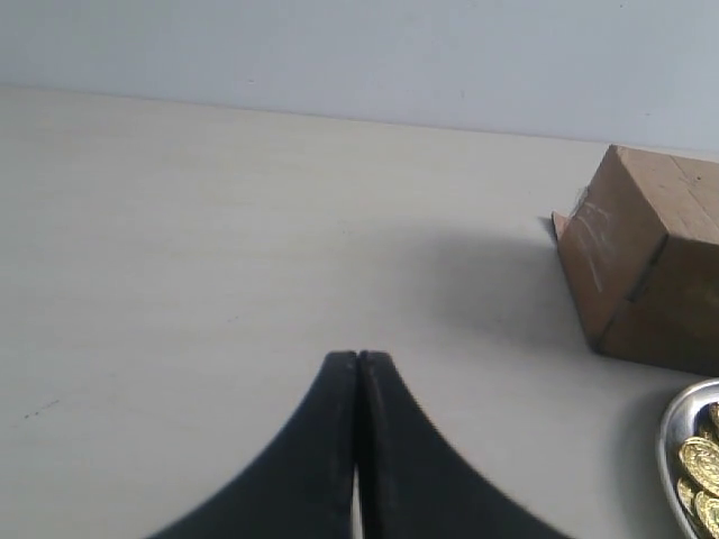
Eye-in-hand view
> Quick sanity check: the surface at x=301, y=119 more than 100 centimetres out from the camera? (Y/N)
N
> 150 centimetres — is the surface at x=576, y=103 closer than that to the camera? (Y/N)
Y
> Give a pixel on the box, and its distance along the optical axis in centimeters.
x=646, y=264, 34.9 centimetres
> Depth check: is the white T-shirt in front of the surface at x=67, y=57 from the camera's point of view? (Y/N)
I can't answer that: there isn't a white T-shirt in the photo.
